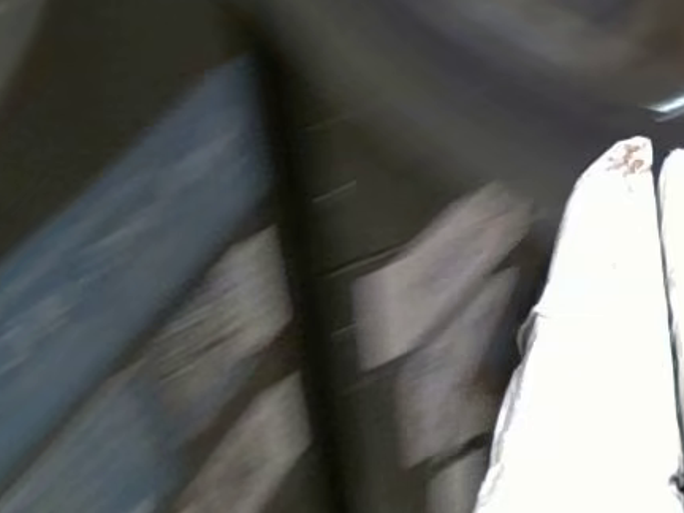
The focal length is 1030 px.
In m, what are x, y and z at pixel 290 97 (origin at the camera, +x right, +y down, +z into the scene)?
(-0.031, -0.105, 0.700)

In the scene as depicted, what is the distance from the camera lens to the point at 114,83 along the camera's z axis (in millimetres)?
567

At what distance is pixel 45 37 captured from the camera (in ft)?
1.694

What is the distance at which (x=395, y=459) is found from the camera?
94.6 cm

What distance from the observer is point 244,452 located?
0.790m

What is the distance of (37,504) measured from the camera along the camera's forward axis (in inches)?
22.72

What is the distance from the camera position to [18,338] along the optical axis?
21.16 inches

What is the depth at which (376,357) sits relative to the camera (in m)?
0.871

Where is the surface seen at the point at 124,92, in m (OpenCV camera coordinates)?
(-0.110, -0.086, 0.573)

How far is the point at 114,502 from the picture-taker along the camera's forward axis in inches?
25.47

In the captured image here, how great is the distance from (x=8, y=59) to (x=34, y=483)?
0.710 feet

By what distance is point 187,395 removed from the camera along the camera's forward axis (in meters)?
0.700

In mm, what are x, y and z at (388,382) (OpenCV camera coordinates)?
(42, 108, 902)
